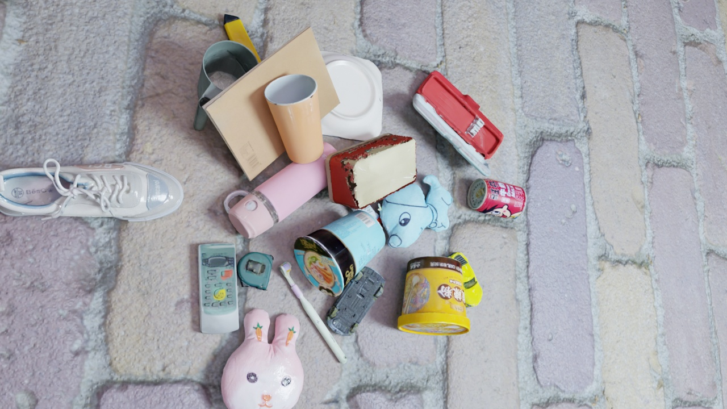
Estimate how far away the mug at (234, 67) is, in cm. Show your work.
Endpoints: (254, 54), (193, 126)
Actual size ≈ 14.5 cm
Size in pixels = sqrt((254 - 193)^2 + (126 - 54)^2) = 94 px
Focal length ≈ 520 px
Distance from the camera = focal length * actual size / size in pixels = 520 * 14.5 / 94 = 80.2 cm
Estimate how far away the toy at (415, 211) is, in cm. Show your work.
Endpoints: (383, 226), (451, 195)
Actual size ≈ 13.4 cm
Size in pixels = sqrt((451 - 383)^2 + (226 - 195)^2) = 75 px
Distance from the camera = focal length * actual size / size in pixels = 520 * 13.4 / 75 = 92.9 cm
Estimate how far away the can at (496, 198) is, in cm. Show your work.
Endpoints: (467, 191), (525, 205)
Actual size ≈ 11.4 cm
Size in pixels = sqrt((525 - 467)^2 + (205 - 191)^2) = 60 px
Distance from the camera = focal length * actual size / size in pixels = 520 * 11.4 / 60 = 98.8 cm
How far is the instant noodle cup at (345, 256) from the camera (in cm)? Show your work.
Endpoints: (302, 272), (384, 233)
Actual size ≈ 14.7 cm
Size in pixels = sqrt((384 - 302)^2 + (272 - 233)^2) = 91 px
Distance from the camera = focal length * actual size / size in pixels = 520 * 14.7 / 91 = 84.0 cm
